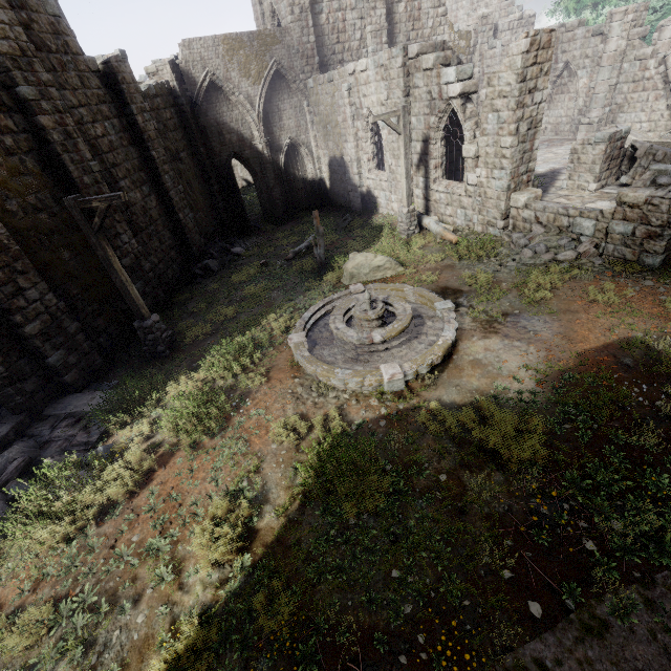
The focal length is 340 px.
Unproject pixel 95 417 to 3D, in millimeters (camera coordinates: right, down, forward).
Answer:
(-5763, 1980, 8070)

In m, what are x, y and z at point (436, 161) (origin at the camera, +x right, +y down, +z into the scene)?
(4.33, -7.42, 14.34)

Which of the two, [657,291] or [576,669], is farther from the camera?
[657,291]

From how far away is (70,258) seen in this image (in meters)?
10.3

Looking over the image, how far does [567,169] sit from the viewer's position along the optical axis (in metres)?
14.1

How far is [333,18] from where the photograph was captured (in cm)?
1997

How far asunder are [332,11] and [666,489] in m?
26.5

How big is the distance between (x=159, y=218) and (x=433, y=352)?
1382 centimetres

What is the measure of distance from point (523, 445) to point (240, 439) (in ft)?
17.1

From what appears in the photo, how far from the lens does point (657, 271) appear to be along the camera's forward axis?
858cm

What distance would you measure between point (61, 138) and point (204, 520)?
11660mm

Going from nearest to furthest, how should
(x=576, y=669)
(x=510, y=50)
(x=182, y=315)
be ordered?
(x=576, y=669), (x=510, y=50), (x=182, y=315)

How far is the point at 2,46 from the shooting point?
8578 millimetres

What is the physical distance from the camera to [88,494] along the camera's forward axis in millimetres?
6355

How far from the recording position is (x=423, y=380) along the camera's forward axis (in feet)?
23.6

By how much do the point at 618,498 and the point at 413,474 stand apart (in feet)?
9.06

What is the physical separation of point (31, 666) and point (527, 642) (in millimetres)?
6363

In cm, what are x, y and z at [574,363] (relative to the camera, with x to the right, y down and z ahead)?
(478, 56, 673)

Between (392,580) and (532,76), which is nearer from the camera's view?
(392,580)

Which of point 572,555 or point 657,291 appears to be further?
point 657,291

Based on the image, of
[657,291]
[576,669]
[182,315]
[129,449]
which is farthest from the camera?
[182,315]

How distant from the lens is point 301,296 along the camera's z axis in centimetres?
1187

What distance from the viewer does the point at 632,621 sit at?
3.68m
